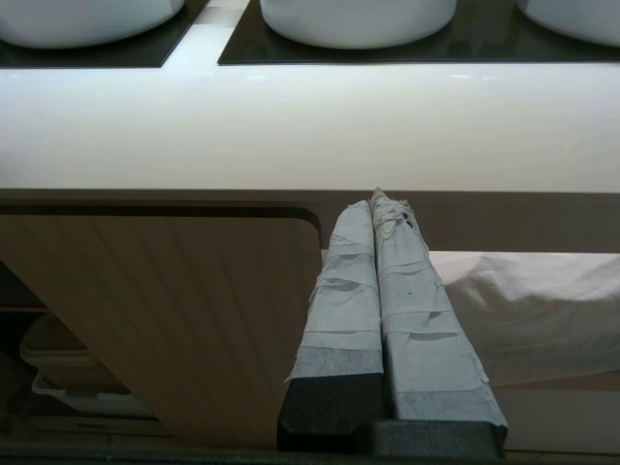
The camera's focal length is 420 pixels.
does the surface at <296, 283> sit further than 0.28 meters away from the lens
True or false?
True
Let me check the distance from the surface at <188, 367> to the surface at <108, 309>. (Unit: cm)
19.6 centimeters
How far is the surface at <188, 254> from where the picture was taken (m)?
0.472 meters
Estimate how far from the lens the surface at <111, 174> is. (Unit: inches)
16.5 inches
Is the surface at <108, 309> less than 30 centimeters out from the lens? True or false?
False
